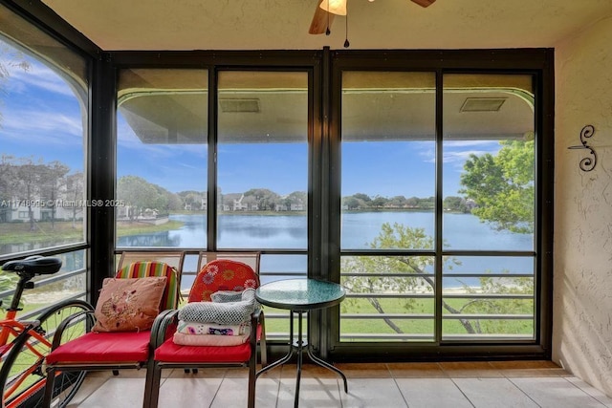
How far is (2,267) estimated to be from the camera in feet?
5.70

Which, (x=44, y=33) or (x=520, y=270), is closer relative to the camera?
(x=44, y=33)

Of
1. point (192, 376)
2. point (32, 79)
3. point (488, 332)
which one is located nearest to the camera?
point (32, 79)

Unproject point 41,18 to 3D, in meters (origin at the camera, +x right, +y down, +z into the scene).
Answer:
(-1.83, -1.29, 1.98)

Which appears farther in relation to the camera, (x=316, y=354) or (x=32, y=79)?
(x=316, y=354)

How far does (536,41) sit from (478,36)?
54cm

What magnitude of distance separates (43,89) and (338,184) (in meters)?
2.27

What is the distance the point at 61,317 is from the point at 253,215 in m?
1.60

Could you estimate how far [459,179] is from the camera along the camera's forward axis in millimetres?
2643

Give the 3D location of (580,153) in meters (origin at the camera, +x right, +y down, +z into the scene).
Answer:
(2.19, -0.40, 2.28)

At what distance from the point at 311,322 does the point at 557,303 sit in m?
2.14

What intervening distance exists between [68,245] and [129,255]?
1.43 ft

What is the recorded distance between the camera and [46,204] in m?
2.06

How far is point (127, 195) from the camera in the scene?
8.55 feet

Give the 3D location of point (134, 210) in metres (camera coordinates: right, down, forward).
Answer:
(-1.57, 0.06, 2.61)

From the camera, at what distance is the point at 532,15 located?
204cm

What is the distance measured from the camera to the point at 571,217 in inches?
92.7

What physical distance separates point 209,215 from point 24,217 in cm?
121

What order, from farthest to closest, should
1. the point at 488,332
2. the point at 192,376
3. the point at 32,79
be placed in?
1. the point at 488,332
2. the point at 192,376
3. the point at 32,79

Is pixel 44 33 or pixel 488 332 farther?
pixel 488 332

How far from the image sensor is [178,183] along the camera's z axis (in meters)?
2.61

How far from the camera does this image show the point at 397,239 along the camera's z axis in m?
2.64

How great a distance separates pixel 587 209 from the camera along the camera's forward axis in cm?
222
